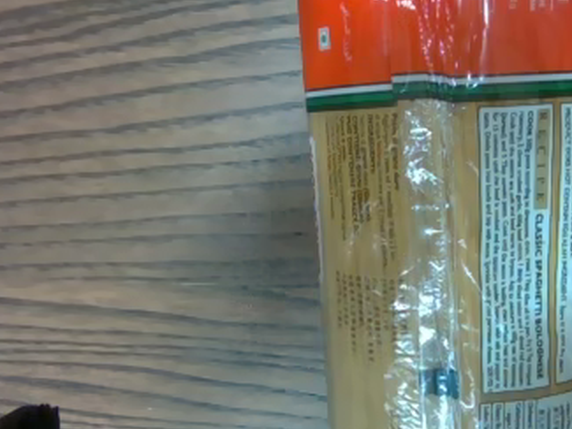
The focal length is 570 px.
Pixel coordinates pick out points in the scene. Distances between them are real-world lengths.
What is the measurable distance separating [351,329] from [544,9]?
0.315 ft

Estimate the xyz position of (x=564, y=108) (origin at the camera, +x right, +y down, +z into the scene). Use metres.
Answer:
(0.068, -0.026, 0.134)

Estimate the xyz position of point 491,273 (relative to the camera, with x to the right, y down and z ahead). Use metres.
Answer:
(0.053, 0.015, 0.141)

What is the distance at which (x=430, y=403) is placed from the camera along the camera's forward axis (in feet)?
0.50

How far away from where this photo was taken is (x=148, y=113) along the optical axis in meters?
0.19

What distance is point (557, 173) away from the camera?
136 mm

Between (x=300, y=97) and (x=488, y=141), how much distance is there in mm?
66

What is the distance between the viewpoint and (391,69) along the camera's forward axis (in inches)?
5.38

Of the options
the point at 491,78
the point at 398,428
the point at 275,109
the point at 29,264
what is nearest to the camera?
the point at 491,78

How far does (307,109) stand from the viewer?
0.16 metres

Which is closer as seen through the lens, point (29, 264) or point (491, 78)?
point (491, 78)

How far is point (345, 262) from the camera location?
6.19 inches

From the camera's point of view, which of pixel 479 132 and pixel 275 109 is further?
pixel 275 109

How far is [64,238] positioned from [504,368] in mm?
150

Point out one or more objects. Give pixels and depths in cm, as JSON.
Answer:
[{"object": "pasta packet", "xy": [456, 232], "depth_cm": 14.0}]

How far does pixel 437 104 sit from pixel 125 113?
105 millimetres

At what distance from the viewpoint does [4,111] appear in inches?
7.87

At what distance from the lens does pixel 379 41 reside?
0.449 feet
